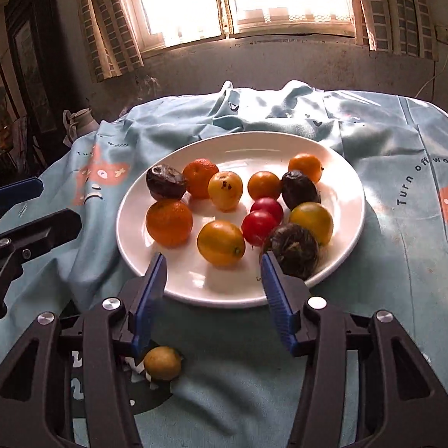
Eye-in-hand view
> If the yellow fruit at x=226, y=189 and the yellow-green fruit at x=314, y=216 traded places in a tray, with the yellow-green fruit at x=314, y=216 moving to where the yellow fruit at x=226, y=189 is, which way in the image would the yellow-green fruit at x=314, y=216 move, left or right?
left
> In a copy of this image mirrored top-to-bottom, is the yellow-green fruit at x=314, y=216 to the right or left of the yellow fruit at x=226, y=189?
right
